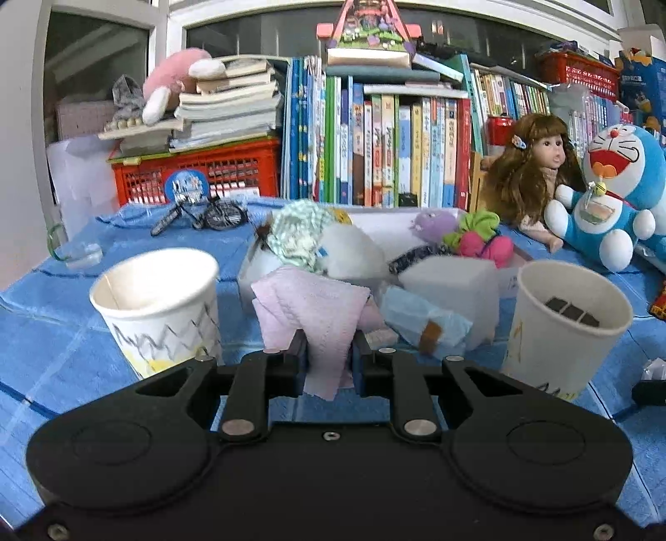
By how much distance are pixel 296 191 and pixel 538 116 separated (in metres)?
0.467

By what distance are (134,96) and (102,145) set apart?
0.433 feet

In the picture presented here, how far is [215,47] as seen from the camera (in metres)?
0.684

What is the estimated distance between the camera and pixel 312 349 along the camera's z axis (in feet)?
0.448

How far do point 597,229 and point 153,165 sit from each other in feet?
2.543

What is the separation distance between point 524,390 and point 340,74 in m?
0.565

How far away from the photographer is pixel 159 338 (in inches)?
5.03

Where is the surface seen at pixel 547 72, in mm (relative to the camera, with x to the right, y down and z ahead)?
(530, -466, 514)

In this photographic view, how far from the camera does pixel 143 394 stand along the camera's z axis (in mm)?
70

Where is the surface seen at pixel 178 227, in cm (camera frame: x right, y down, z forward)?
(-27.3, -6.3, 50.4)

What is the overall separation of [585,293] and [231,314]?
0.273 m

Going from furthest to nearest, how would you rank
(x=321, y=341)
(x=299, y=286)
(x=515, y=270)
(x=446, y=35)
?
1. (x=446, y=35)
2. (x=515, y=270)
3. (x=299, y=286)
4. (x=321, y=341)

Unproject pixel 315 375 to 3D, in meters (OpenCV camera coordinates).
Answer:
(-0.007, 0.052, 0.137)

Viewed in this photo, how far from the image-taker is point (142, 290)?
169 mm

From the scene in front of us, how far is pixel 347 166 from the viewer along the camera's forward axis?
563 mm

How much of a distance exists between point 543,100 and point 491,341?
1.990ft

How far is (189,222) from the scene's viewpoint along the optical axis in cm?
50.8

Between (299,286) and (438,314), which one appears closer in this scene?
(299,286)

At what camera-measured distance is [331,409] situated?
6.85 inches

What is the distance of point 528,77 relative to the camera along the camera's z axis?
1.555 ft

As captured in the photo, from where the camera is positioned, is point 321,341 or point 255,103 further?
point 255,103

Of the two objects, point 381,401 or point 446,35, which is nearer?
point 381,401

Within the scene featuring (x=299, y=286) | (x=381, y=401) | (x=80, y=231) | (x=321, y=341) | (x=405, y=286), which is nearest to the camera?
(x=321, y=341)
